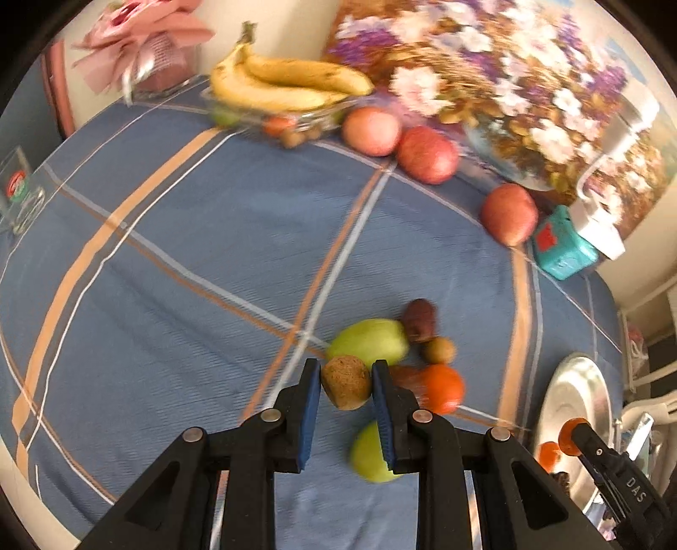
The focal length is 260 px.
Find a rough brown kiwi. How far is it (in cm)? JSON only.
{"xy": [347, 387], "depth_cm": 11.0}
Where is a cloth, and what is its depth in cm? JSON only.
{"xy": [477, 367], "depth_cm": 20.6}
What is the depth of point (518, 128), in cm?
23.6
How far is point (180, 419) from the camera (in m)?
0.138
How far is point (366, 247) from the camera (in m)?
0.230
